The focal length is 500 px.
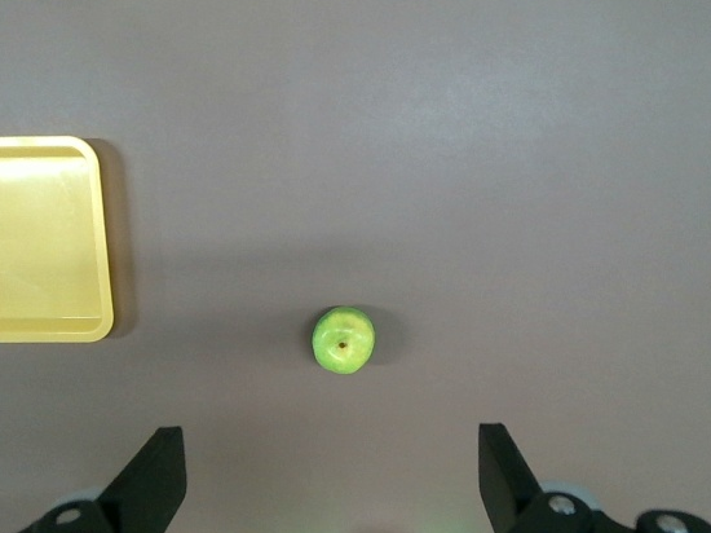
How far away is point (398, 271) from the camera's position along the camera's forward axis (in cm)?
64.8

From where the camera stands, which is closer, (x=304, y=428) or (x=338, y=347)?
(x=338, y=347)

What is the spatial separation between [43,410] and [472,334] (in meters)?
0.607

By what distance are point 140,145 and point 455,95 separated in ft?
1.318

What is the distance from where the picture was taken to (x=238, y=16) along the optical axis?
1.966 feet

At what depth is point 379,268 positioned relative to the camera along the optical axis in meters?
0.649

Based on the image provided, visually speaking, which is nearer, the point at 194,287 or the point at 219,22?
the point at 219,22

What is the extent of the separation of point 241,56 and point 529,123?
36.4 centimetres

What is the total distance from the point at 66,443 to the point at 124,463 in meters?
0.087

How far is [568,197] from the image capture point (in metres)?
0.618

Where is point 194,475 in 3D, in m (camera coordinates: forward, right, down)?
(0.720, -0.228, 0.297)

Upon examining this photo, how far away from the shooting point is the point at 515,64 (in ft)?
1.941

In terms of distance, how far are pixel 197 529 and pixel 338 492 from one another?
0.710ft

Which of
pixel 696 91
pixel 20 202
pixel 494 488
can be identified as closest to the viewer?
pixel 494 488

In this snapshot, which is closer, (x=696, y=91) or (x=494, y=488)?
(x=494, y=488)

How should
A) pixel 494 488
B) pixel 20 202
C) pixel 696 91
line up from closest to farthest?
pixel 494 488
pixel 696 91
pixel 20 202

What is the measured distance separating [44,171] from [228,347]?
328mm

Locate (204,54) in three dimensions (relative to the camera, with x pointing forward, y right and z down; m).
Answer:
(0.610, -0.186, -0.261)

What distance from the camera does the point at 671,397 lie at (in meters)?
0.661

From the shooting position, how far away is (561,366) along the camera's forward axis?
0.661 meters

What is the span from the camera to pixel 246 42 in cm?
60.4

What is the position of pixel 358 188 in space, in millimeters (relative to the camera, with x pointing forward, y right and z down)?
(631, 4, -99)

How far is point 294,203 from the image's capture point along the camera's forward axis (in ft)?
2.097
